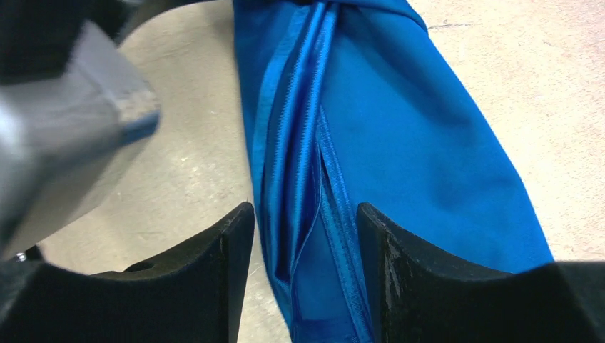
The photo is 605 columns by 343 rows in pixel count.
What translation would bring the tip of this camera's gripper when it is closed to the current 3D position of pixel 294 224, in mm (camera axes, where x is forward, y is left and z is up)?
(3, 5, -8)

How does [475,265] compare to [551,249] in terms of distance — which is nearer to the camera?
[475,265]

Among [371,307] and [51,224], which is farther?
[371,307]

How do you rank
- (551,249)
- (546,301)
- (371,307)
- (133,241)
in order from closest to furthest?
(546,301) < (371,307) < (551,249) < (133,241)

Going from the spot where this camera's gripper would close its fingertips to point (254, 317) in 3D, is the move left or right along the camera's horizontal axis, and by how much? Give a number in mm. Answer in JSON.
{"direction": "left", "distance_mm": 28}

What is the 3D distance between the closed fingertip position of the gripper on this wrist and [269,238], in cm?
2.5

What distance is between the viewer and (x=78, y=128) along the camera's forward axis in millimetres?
41

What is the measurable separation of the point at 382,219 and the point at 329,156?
0.056m

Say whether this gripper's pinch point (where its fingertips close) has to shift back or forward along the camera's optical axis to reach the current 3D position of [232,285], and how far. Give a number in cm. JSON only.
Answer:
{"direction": "back", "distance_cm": 4.4}

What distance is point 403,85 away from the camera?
0.164 meters

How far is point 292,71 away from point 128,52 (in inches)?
4.58

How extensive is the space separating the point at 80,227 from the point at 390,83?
0.667 feet

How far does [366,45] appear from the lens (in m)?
0.167

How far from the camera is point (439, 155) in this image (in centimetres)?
15.9

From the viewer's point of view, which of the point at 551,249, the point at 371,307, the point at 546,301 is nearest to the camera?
the point at 546,301

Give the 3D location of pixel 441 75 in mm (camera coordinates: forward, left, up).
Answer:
(155, -67, 51)

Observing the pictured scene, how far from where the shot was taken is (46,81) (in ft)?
0.128

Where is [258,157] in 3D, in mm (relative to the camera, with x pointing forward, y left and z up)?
(157, 25, 10)

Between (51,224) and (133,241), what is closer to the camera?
(51,224)

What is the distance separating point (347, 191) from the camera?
0.535 ft

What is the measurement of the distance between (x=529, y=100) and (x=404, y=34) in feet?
0.246

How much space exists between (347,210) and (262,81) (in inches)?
3.08

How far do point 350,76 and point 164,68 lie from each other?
0.375ft

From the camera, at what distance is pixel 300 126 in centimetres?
15.3

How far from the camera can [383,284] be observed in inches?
3.89

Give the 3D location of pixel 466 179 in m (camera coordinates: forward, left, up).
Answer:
(0.155, -0.080, -0.001)

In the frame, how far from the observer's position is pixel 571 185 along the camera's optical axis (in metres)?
0.155
